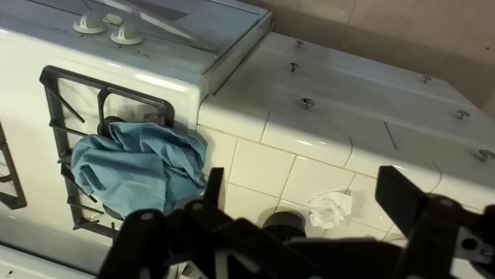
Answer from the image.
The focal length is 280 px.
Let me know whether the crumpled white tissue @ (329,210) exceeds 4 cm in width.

Yes.

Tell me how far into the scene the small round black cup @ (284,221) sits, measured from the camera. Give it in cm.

58.7 cm.

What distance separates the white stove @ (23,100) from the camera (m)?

0.569 m.

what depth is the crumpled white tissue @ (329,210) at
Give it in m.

0.565 m.

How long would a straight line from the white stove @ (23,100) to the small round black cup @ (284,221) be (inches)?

22.9 in.

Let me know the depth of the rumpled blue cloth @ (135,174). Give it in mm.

512 mm.

